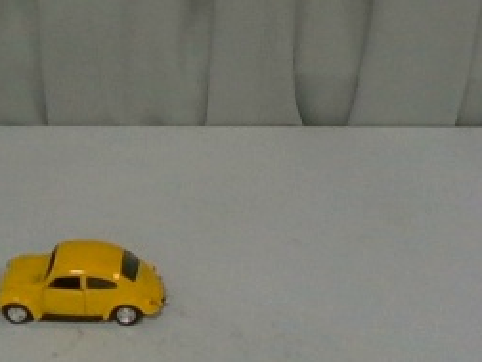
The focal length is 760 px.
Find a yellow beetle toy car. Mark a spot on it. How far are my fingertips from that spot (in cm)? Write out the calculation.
Where the fingertips would meet: pixel (209, 331), depth ≈ 10.0 cm
Yellow beetle toy car: pixel (92, 280), depth ≈ 43.8 cm
Forward = object depth − fingertip depth = 43.8 − 10.0 = 33.8 cm
Right of the fingertips ≈ -4.1 cm
Down from the fingertips ≈ 4.6 cm
Straight-line distance = √(forward² + right² + down²) = √(33.8² + (-4.1)² + 4.6²) = 34.4 cm
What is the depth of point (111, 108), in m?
0.67
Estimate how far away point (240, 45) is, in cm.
61.8
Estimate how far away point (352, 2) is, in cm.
61.8
